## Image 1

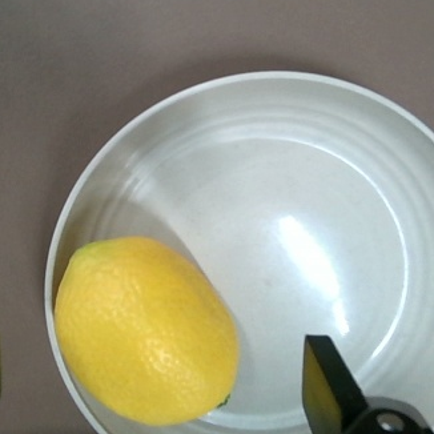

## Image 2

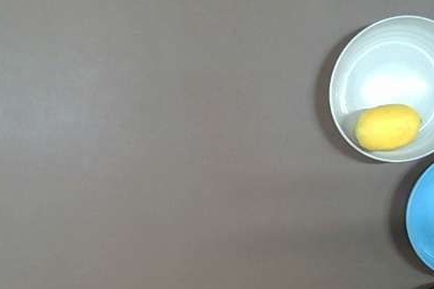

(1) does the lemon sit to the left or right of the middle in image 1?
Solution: left
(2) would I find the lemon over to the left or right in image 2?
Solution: right
